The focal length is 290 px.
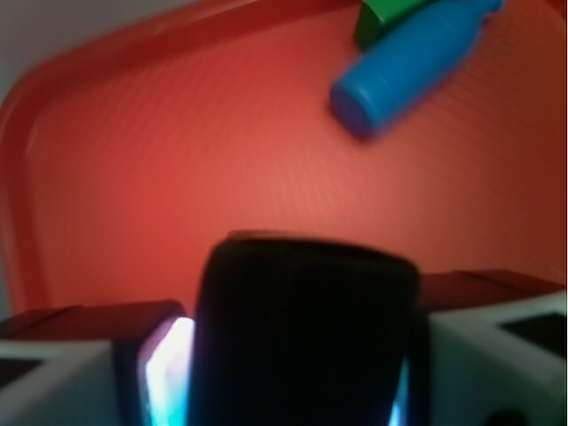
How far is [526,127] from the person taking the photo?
14.6cm

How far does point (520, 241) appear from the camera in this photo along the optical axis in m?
0.146

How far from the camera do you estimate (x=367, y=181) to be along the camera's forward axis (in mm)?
153

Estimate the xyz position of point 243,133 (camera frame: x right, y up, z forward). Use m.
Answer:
(-0.014, 0.045, 0.158)

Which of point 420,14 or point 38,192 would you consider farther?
point 38,192

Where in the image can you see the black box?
[307, 337]

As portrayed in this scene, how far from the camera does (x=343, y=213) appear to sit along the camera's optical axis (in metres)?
0.154

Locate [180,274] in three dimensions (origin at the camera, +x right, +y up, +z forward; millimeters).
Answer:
(-49, -32, 162)

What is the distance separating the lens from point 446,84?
14.9 cm

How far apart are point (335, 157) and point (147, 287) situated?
126 mm

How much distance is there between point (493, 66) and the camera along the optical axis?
147 mm

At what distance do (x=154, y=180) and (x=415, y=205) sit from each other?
14.2 centimetres

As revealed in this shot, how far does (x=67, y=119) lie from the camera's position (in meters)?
0.166

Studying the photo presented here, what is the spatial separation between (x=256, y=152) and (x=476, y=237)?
12.5 centimetres

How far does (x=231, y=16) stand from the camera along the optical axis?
0.156 metres

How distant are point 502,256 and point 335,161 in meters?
0.103

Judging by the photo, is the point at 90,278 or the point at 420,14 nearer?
the point at 420,14
